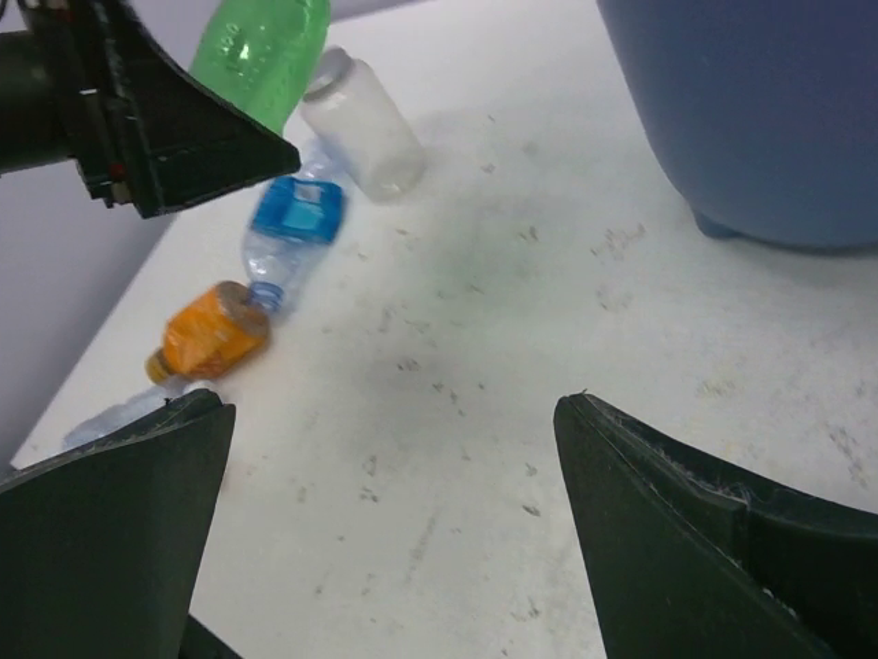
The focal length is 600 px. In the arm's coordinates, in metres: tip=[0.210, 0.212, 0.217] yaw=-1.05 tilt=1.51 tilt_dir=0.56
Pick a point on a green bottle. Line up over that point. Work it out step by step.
Green bottle: at (259, 48)
Where the gripper would land: (611, 581)
Error right in the picture ≈ -0.078 m
Error up in the picture ≈ 0.227 m
Picture right, in the arm's axes = (cos(yaw), sin(yaw)) = (cos(-1.05), sin(-1.05)) = (0.498, -0.867)
Picture up, in the arm's axes = (-sin(yaw), cos(yaw)) = (0.867, 0.498)
Move = error right × picture right + error up × picture up = -0.078 × (0.498, -0.867) + 0.227 × (0.867, 0.498) = (0.158, 0.181) m
Target = tip + move = (0.210, 0.212) + (0.158, 0.181) = (0.368, 0.393) m
Distance to move = √(0.158² + 0.181²) = 0.240 m
Already lined up (within 0.02 m)? 0.240 ≥ 0.02, so no
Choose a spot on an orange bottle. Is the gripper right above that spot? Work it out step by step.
Orange bottle: at (220, 330)
Where the gripper would land: (611, 581)
Error right in the picture ≈ -0.276 m
Error up in the picture ≈ 0.226 m
Picture right, in the arm's axes = (cos(yaw), sin(yaw)) = (cos(-1.05), sin(-1.05)) = (0.498, -0.867)
Picture up, in the arm's axes = (-sin(yaw), cos(yaw)) = (0.867, 0.498)
Move = error right × picture right + error up × picture up = -0.276 × (0.498, -0.867) + 0.226 × (0.867, 0.498) = (0.058, 0.352) m
Target = tip + move = (0.210, 0.212) + (0.058, 0.352) = (0.268, 0.564) m
Distance to move = √(0.058² + 0.352²) = 0.357 m
Lined up (within 0.02 m)? 0.357 ≥ 0.02, so no
